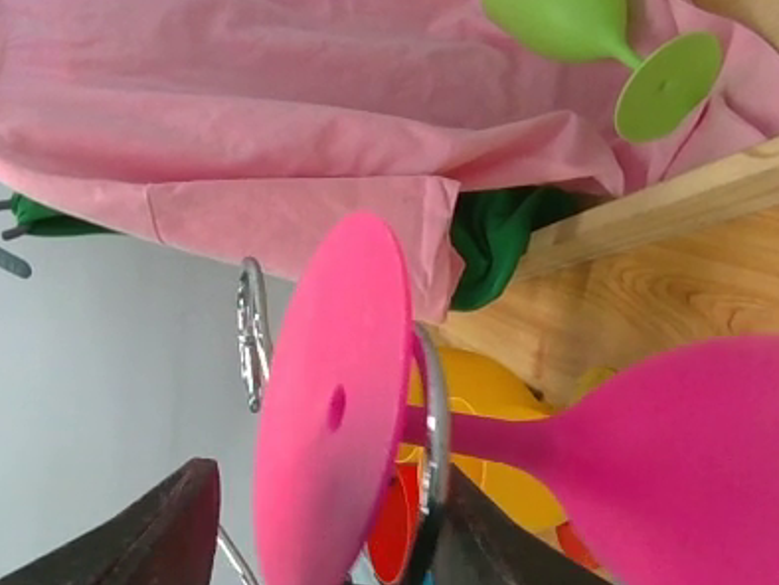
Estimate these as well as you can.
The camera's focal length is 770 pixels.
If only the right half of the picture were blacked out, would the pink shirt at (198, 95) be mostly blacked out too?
no
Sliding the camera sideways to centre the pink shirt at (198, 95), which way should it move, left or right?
left
